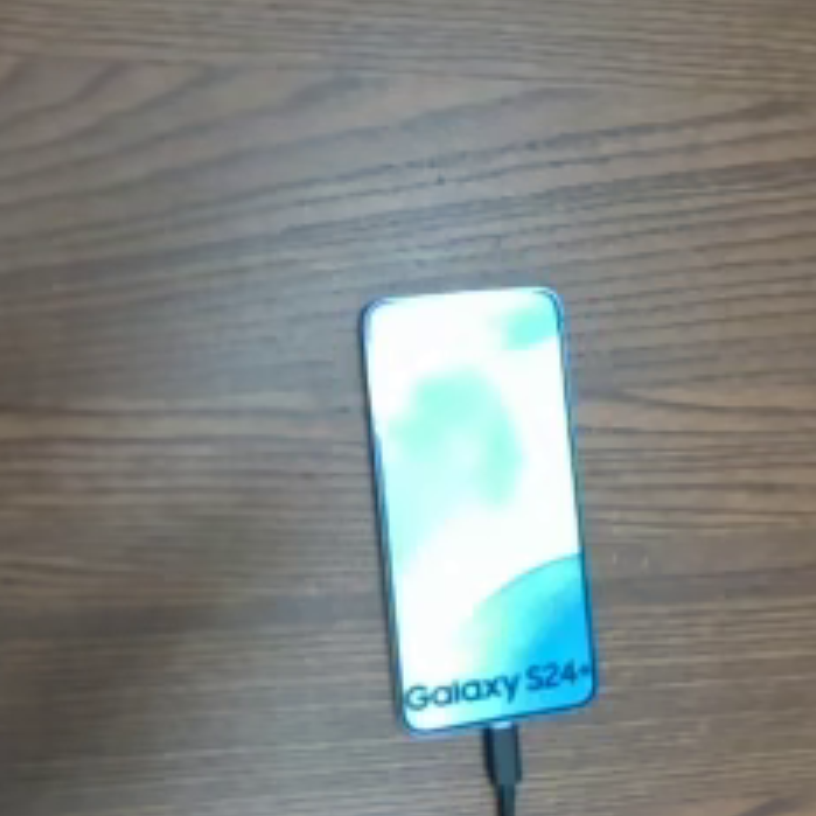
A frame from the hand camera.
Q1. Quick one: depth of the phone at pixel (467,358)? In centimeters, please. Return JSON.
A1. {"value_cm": 42.4}

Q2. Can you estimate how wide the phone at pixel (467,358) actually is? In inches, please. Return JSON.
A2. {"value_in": 2.9}

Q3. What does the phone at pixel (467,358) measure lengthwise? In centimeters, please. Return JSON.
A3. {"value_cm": 15.7}

